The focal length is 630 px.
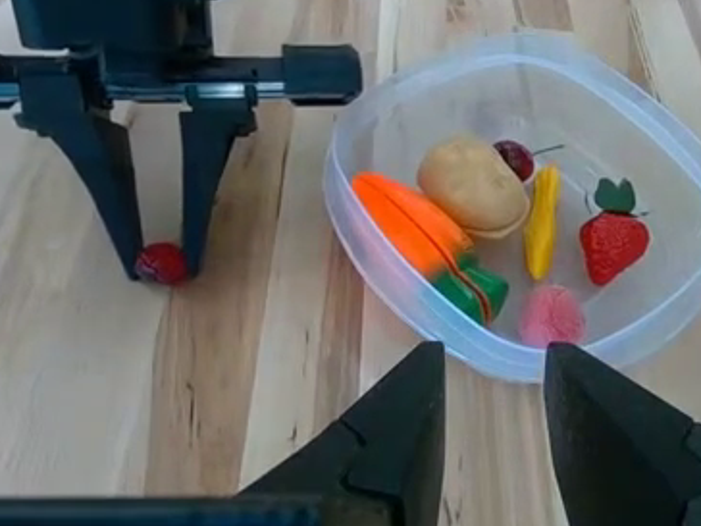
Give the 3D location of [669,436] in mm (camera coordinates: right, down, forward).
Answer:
(36, 20, 67)

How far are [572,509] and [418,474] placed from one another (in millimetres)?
30

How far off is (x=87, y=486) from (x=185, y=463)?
0.036 meters

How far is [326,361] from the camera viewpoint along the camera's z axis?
0.280m

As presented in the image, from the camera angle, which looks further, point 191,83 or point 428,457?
point 191,83

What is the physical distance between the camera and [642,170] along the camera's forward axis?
32.0 cm

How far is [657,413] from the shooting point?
0.238ft

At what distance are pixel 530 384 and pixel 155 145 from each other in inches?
8.99

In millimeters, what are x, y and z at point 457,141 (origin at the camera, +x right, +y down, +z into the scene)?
(50, -57, 287)

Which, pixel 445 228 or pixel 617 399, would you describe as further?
pixel 445 228

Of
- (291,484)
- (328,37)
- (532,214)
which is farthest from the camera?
(328,37)

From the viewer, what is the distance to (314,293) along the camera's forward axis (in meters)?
0.298

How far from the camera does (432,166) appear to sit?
0.286 metres

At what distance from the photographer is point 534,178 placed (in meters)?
0.318

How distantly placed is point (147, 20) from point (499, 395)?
0.204 metres

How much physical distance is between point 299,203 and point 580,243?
0.144 m

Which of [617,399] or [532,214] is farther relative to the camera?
[532,214]

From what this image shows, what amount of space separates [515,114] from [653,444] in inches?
11.97

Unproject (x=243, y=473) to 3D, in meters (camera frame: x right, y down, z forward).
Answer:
(-0.041, 0.083, 0.255)

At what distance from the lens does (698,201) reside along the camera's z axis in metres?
0.298

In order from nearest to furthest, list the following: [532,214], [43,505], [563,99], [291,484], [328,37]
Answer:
[43,505], [291,484], [532,214], [563,99], [328,37]

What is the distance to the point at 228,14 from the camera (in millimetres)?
411

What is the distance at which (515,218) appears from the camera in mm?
280
